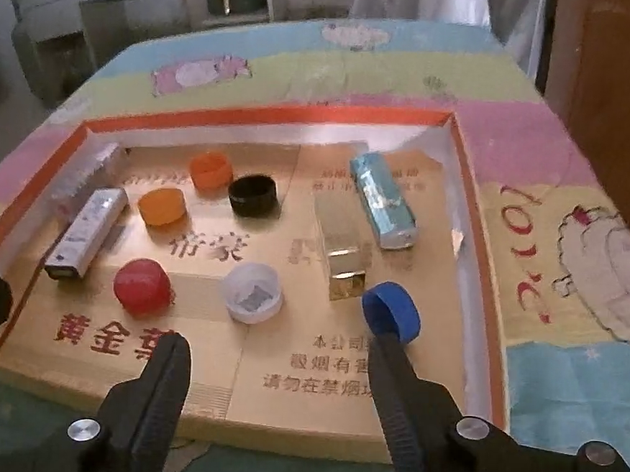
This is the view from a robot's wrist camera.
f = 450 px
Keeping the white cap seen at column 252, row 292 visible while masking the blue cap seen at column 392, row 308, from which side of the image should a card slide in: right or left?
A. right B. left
A. right
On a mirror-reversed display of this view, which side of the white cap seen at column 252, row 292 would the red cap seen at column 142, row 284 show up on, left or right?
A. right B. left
A. right
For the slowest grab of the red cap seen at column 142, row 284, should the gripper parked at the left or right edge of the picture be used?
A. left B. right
B. right
